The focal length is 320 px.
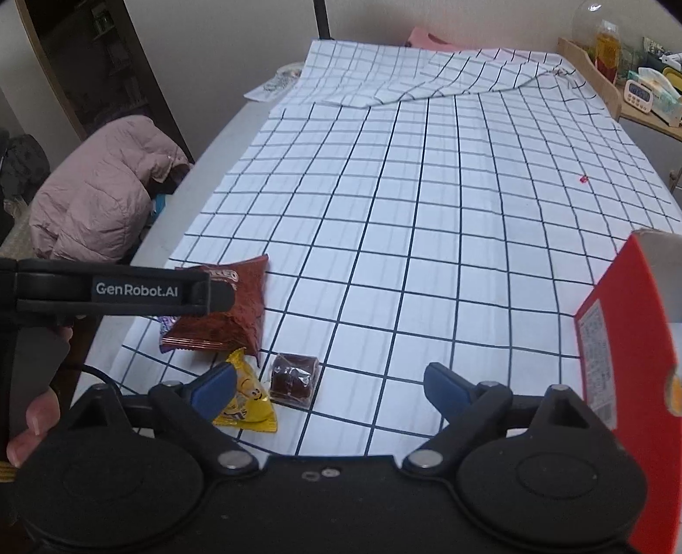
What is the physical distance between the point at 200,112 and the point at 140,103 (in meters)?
2.111

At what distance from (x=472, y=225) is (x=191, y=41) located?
1.008 metres

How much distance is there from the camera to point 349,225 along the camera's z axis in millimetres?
332

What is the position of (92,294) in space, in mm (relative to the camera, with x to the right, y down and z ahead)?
(-95, 5, 97)

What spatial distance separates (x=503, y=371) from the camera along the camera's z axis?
220mm

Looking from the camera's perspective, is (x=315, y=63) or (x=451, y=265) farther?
(x=315, y=63)

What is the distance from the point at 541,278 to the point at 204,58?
1.070 m

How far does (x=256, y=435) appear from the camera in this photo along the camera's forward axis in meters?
0.217

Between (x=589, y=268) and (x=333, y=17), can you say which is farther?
(x=333, y=17)

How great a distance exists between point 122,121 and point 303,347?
935 millimetres

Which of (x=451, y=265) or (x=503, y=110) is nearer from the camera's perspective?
(x=451, y=265)

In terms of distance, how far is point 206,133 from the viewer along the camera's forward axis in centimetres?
103.3

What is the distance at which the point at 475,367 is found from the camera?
0.226 metres

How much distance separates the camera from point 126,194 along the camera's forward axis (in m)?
0.681

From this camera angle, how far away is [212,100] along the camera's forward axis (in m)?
0.919

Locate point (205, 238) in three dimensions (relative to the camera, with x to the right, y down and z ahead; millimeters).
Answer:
(-158, -46, 356)

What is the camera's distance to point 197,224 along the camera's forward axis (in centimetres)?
37.5

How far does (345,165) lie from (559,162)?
1.003 feet

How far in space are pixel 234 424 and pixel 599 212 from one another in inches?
17.77

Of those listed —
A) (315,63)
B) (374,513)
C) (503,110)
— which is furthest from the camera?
(315,63)

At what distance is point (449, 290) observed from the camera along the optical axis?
270mm

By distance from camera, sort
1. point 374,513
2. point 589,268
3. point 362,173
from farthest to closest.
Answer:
1. point 362,173
2. point 589,268
3. point 374,513

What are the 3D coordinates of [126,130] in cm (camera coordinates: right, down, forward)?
(-62.7, -44.3, 72.7)
